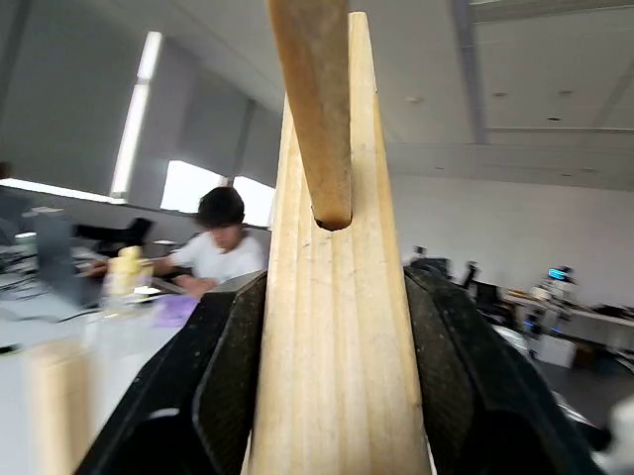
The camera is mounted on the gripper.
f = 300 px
At what distance from the camera does the spot at pixel x=330, y=177 appear? -> 2.8 in
what is distance of the spot at pixel x=305, y=324 to the camera -> 3.0 in
Give the depth of the spot at pixel x=234, y=301 relative to the camera. -> 2.7 in
I want to know how far the spot at pixel x=339, y=133 is from the camera. -> 2.4 in
Does the spot at pixel x=208, y=324 fall at a range of less than 4 in from the camera? Yes or no? -> Yes
Can you estimate how far the spot at pixel x=361, y=377 is from the spot at pixel x=208, y=324? -> 1.4 in
